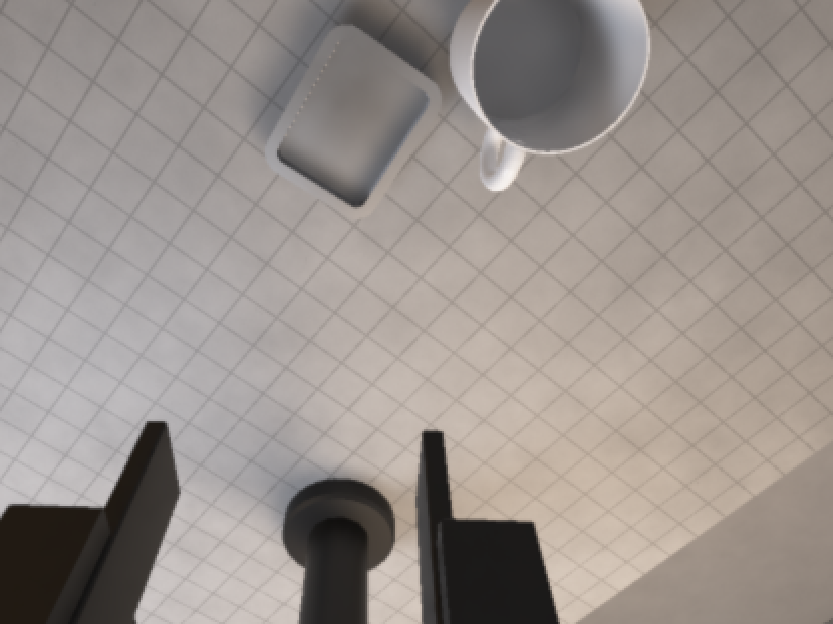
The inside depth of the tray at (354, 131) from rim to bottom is 1.1 centimeters.
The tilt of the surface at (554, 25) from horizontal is 0 deg.
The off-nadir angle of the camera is 26 deg.
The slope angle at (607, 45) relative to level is 89 deg.
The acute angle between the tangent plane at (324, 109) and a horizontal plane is 0 deg.
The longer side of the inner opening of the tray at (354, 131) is 7.7 centimeters.
